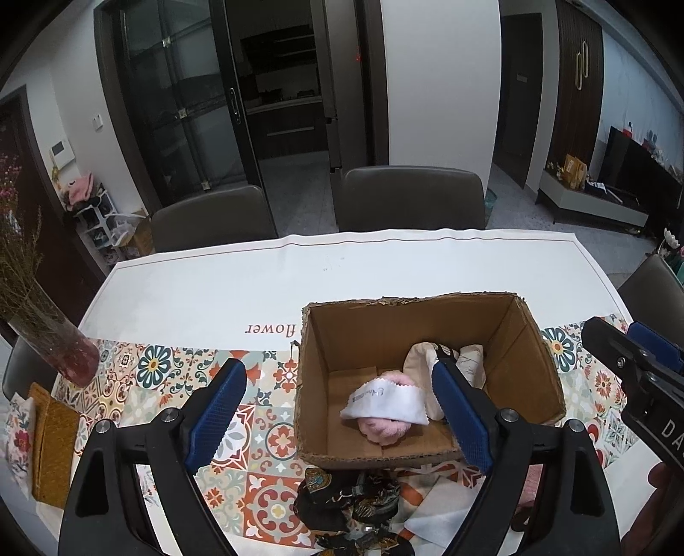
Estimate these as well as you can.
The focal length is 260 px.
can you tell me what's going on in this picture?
robot gripper arms are reaching over a dining table with a patterned cover, where an open cardboard box holds a few soft items and more fabric lies in front of it.
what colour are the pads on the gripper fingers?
dark blue
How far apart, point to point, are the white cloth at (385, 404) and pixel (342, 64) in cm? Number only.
149.0
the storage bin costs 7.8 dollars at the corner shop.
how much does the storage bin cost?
it costs 7.8 dollars.
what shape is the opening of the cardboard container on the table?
it's roughly rectangular.
